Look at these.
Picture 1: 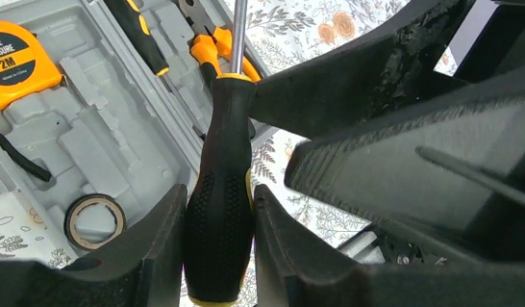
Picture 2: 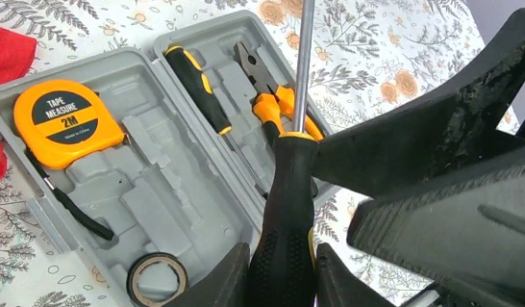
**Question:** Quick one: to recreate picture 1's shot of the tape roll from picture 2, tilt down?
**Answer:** yes

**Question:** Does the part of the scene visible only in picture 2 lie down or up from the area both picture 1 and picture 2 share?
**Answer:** up

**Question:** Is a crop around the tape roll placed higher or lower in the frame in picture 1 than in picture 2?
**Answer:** higher

